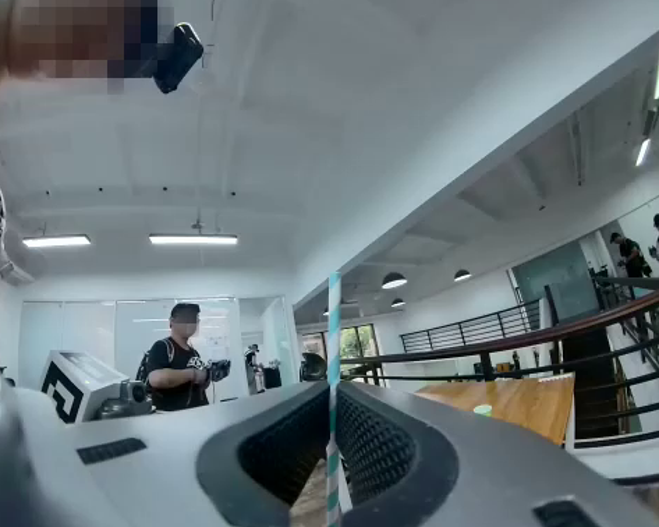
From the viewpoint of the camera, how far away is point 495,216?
5.366 m

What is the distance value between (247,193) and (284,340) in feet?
9.791

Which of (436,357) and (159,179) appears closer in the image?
(436,357)

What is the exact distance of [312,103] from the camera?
2.306 metres

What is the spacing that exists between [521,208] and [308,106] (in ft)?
22.008

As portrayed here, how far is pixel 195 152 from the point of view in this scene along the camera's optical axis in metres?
2.515

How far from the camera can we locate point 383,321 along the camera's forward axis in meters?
8.069

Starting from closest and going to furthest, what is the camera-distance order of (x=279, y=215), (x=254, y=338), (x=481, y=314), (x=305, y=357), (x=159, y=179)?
(x=305, y=357) < (x=159, y=179) < (x=279, y=215) < (x=254, y=338) < (x=481, y=314)

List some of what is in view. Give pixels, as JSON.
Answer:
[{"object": "straw", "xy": [333, 382]}]

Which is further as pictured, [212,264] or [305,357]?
[212,264]

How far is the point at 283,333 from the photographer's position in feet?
14.014

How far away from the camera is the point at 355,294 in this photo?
7.441 m

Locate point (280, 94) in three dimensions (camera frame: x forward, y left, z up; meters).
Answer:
(2.122, 0.583, 2.000)

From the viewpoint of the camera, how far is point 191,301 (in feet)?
11.384

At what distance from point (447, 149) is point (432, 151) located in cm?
15.8

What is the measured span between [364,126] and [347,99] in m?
0.396

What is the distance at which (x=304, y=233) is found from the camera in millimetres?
4018

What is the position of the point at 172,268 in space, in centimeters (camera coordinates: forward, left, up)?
(355.1, 303.2, -4.2)
